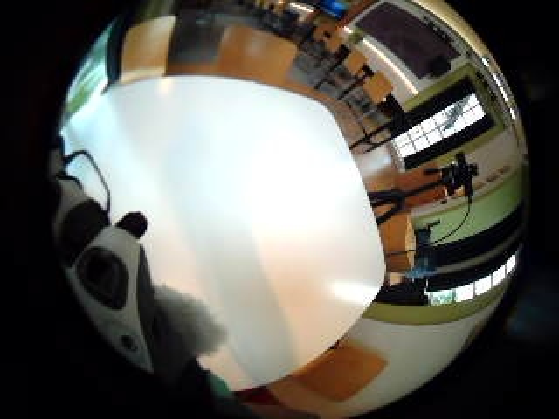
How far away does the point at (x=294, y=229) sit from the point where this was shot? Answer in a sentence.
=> From the lens, the point at (x=294, y=229) is about 22.2 centimeters away.
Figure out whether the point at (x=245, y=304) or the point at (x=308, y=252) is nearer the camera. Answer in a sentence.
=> Of the two, the point at (x=308, y=252) and the point at (x=245, y=304), the one nearest the camera is the point at (x=245, y=304).
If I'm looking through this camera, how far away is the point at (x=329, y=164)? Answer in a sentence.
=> The distance from the camera to the point at (x=329, y=164) is 31.6 centimeters.
